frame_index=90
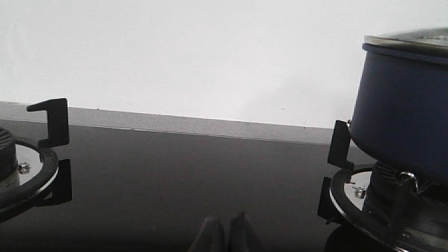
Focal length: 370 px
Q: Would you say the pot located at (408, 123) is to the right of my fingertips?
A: Yes
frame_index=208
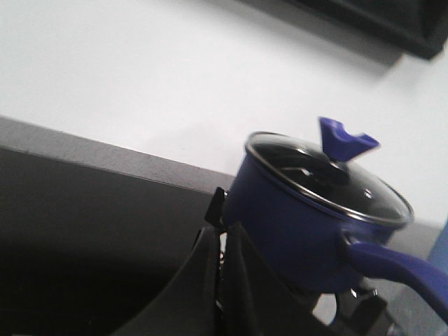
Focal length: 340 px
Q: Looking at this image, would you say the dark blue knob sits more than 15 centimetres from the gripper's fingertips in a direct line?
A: Yes
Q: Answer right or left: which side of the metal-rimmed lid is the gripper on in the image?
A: Left
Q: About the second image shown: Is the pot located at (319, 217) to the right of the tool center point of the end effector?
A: Yes
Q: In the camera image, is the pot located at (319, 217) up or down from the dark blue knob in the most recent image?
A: Down
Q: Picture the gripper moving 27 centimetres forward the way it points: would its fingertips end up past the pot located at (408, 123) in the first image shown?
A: Yes
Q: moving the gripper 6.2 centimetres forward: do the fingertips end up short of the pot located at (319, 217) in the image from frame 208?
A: Yes
